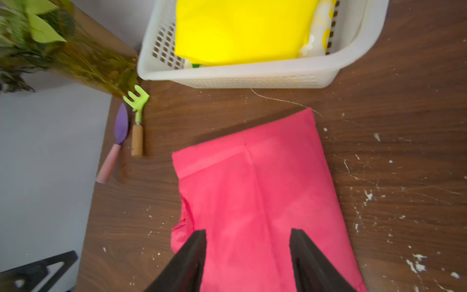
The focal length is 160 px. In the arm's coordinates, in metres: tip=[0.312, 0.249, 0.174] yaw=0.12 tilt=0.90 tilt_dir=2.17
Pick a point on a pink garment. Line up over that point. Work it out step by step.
Pink garment: at (256, 187)
Where the gripper would land: (289, 222)
Offset right in the image: about -0.037 m
Offset up in the image: about 0.037 m
Image right, in the arm's axes = (cos(yaw), sin(yaw)) = (cos(0.12), sin(0.12)) = (0.993, 0.120)
Image up, in the arm's axes = (-sin(yaw), cos(yaw)) = (-0.120, 0.993)
Move = offset right * image right + offset up * image up = -0.037 * (0.993, 0.120) + 0.037 * (-0.120, 0.993) = (-0.041, 0.032) m
Goal = tip + move = (0.312, 0.249) + (-0.041, 0.032) = (0.271, 0.281) m
Length of the move = sqrt((-0.041)^2 + 0.032^2) = 0.052 m
Lined up already (within 0.02 m)? 0.052 >= 0.02, so no
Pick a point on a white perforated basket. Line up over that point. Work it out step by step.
White perforated basket: at (159, 41)
Where the gripper would land: (289, 222)
Offset right in the image: about -0.209 m
Offset up in the image: about 0.299 m
Image right, in the arm's axes = (cos(yaw), sin(yaw)) = (cos(0.12), sin(0.12)) = (0.993, 0.120)
Image up, in the arm's axes = (-sin(yaw), cos(yaw)) = (-0.120, 0.993)
Move = offset right * image right + offset up * image up = -0.209 * (0.993, 0.120) + 0.299 * (-0.120, 0.993) = (-0.243, 0.272) m
Goal = tip + move = (0.312, 0.249) + (-0.243, 0.272) = (0.069, 0.521) m
Length of the move = sqrt((-0.243)^2 + 0.272^2) = 0.365 m
Lined up already (within 0.02 m)? 0.365 >= 0.02, so no
